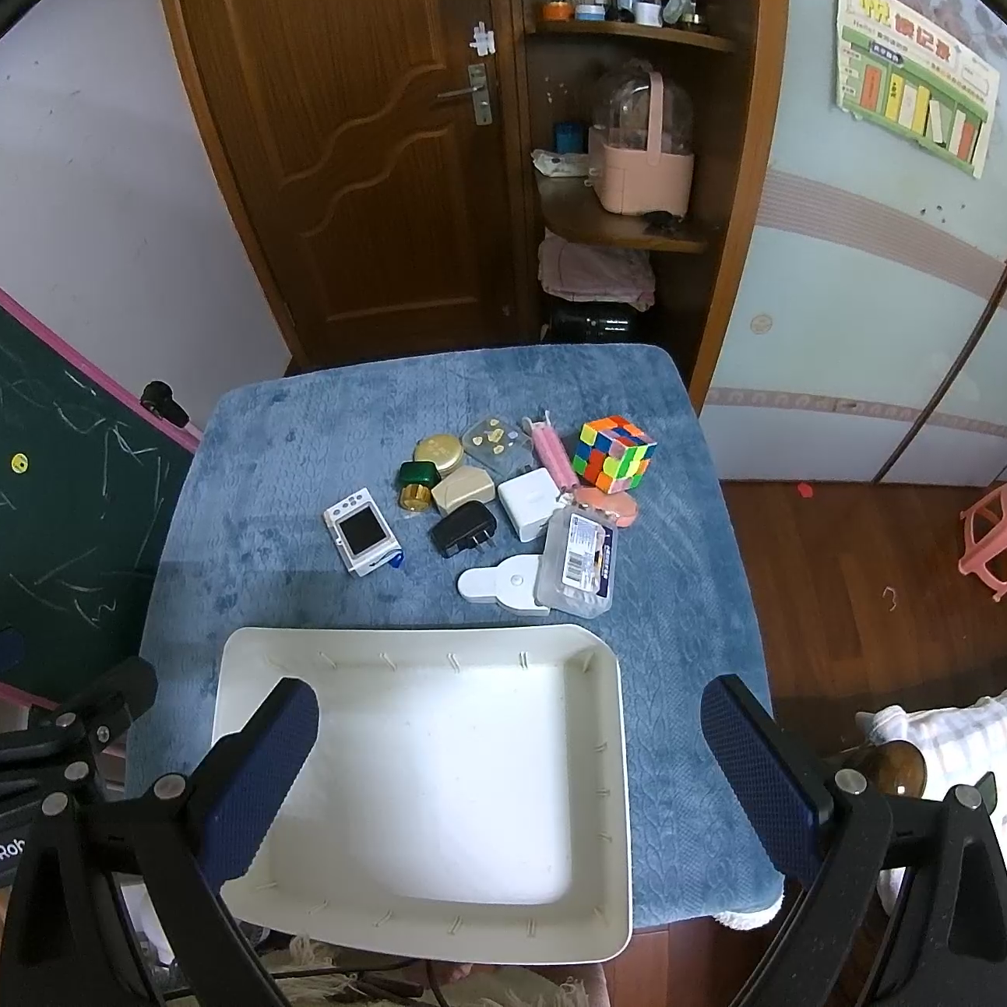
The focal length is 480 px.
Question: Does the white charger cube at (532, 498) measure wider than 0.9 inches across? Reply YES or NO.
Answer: YES

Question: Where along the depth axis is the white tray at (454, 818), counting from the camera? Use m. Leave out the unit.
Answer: 0.35

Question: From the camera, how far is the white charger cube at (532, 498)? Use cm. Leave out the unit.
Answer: 46

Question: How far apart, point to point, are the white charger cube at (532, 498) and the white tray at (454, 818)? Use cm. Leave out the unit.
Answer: 30

